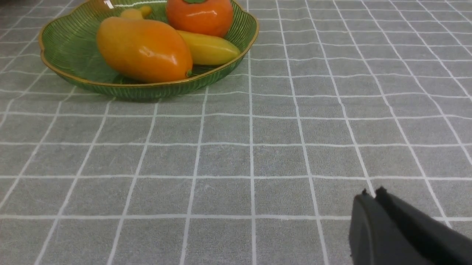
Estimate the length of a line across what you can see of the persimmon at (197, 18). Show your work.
Real size ≈ 8.1 cm
Endpoints: (167, 18), (232, 18)
Size in the image = 232 − 167 = 65 px
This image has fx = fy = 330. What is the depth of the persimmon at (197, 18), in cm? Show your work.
Distance = focal length × real size / size in the image = 330 × 8.1 / 65 = 41.1 cm
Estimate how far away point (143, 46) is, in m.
0.331
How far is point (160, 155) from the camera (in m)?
0.296
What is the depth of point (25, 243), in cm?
23.3
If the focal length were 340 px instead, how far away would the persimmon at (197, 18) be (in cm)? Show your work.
Distance = focal length × real size / size in the image = 340 × 8.1 / 65 = 42.4 cm
